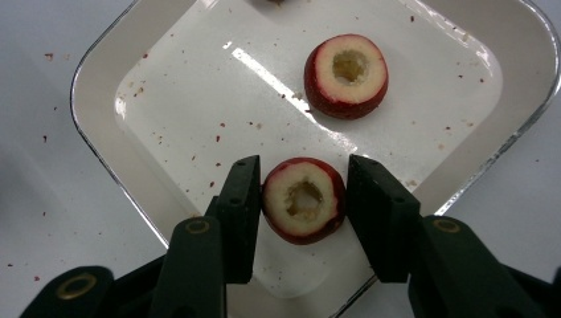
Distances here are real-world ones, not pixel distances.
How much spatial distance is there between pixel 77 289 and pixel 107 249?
0.093 meters

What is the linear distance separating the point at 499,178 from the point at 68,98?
8.02 inches

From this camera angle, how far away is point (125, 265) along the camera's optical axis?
0.130m

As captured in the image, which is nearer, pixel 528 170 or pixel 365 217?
pixel 365 217

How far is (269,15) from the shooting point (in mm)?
132

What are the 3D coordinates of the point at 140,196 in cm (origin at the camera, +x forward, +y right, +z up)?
(11.7, -5.7, -1.6)

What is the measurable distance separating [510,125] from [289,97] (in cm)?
8.0

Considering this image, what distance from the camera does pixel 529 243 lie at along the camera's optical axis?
10.2cm

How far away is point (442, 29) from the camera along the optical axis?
0.117 meters

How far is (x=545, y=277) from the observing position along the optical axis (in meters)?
0.100

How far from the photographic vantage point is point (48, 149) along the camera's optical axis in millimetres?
149

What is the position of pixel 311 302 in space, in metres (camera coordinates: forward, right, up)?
(0.105, 0.012, -0.053)

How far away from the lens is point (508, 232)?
10.4cm

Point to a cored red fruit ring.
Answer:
[304, 200]

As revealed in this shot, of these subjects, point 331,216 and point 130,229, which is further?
point 130,229

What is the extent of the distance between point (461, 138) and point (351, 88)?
0.048m

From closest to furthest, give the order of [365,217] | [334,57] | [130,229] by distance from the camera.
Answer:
[365,217] → [334,57] → [130,229]

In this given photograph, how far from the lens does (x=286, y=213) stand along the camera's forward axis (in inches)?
3.84
